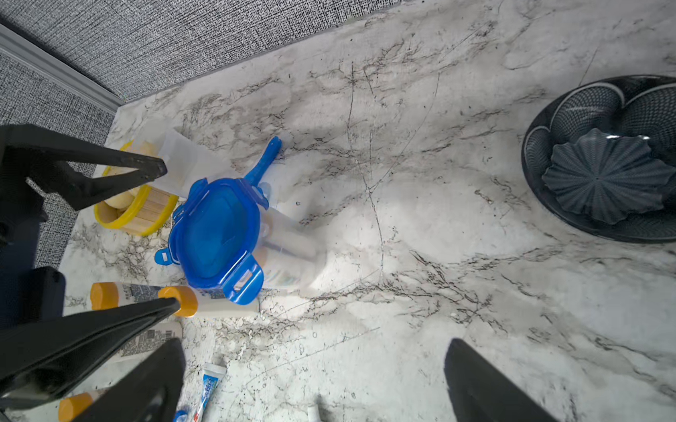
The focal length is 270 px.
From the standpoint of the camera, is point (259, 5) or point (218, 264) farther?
point (259, 5)

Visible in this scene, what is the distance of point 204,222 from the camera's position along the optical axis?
21.7 centimetres

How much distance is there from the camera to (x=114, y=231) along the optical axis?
0.541 meters

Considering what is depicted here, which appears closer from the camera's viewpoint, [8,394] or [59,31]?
[8,394]

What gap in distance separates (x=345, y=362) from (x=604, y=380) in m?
0.205

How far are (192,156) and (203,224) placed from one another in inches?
6.06

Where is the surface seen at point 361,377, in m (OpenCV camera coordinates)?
(0.022, 0.158, 0.282)

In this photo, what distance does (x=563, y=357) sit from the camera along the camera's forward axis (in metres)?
0.231

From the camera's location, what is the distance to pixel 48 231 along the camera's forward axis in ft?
2.051

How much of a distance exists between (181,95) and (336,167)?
18.67 inches

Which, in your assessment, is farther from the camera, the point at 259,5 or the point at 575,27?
the point at 259,5

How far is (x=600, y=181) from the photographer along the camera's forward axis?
241 millimetres

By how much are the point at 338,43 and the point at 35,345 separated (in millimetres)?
469

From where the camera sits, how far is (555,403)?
225 mm

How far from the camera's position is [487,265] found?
269 millimetres

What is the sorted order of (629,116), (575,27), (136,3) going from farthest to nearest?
(136,3) → (575,27) → (629,116)

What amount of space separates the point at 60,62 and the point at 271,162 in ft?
2.258

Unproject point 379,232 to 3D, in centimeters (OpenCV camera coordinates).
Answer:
(4.6, 2.3, 31.8)

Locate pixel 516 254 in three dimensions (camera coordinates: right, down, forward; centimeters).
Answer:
(16.2, 3.7, 26.3)

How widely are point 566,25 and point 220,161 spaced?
1.471ft

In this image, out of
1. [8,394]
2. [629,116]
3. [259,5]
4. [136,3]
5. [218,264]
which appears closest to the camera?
[8,394]

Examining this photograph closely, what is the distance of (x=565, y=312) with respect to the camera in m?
0.239

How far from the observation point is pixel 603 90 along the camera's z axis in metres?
0.226
